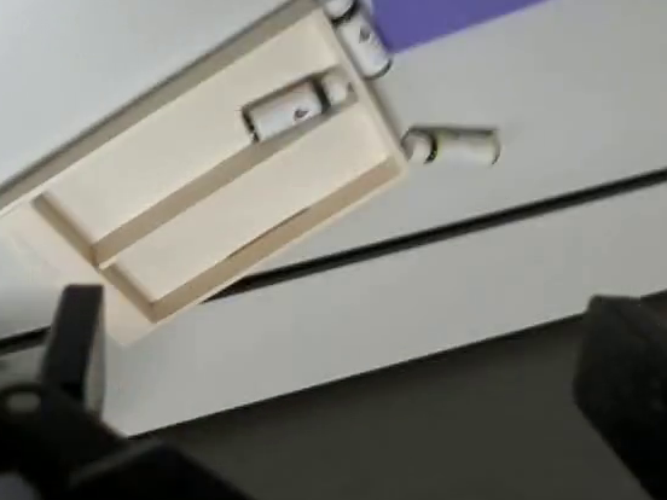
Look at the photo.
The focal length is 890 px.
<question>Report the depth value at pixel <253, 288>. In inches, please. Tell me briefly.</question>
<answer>Roughly 31.2 inches.</answer>
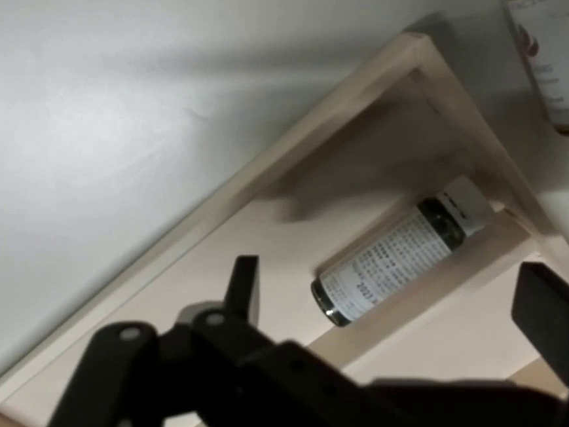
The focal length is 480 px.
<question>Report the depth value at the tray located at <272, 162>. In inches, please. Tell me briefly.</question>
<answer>Roughly 7.2 inches.</answer>
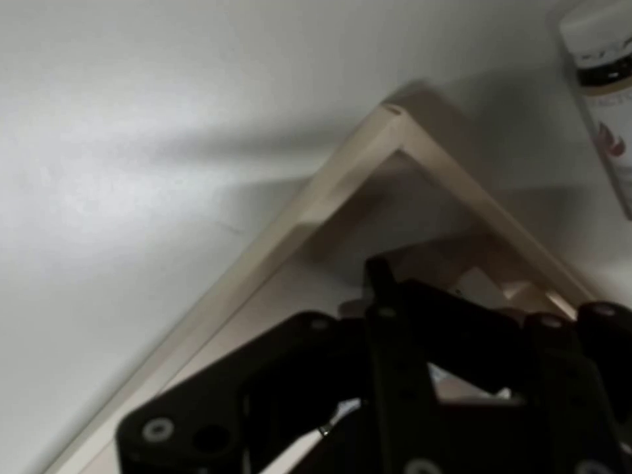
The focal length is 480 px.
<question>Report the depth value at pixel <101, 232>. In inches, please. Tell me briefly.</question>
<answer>Roughly 6.3 inches.</answer>
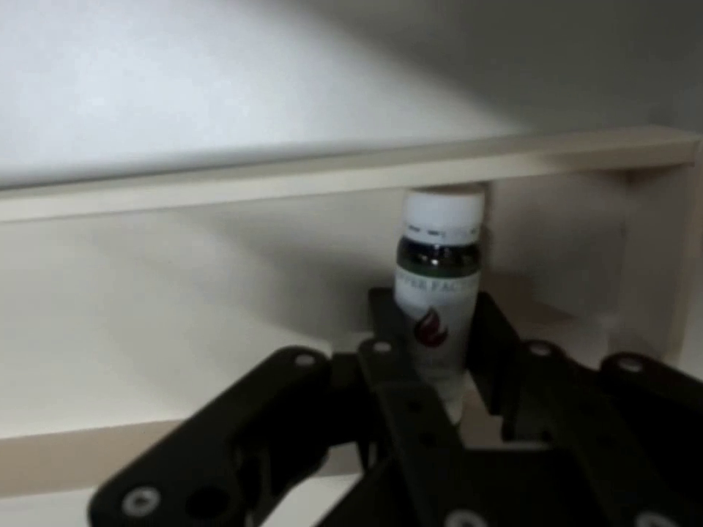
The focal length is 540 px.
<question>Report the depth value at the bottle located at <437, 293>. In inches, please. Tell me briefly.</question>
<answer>Roughly 5.7 inches.</answer>
